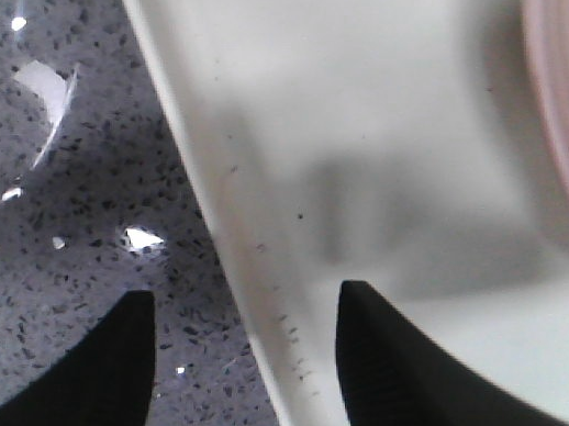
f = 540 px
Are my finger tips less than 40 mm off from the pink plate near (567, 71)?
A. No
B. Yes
A
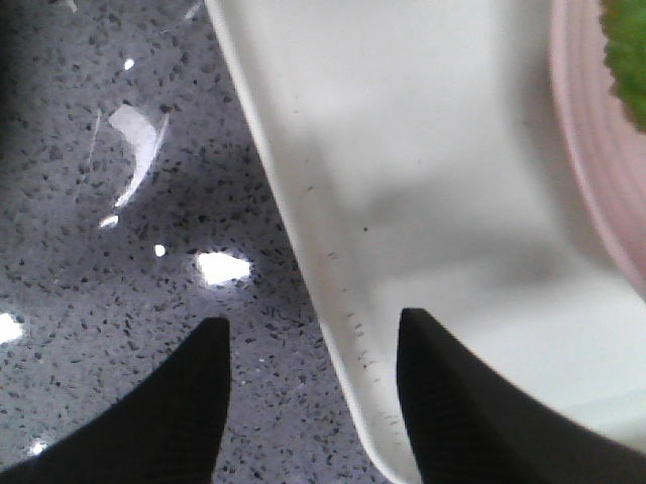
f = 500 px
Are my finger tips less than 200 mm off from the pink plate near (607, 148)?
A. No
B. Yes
B
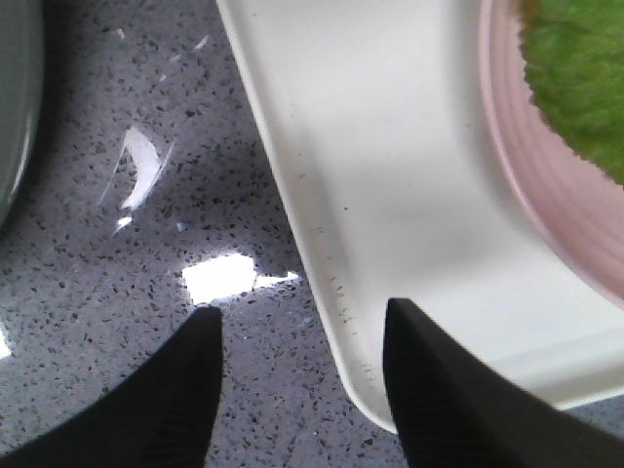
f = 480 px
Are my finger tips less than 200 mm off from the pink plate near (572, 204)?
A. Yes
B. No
A
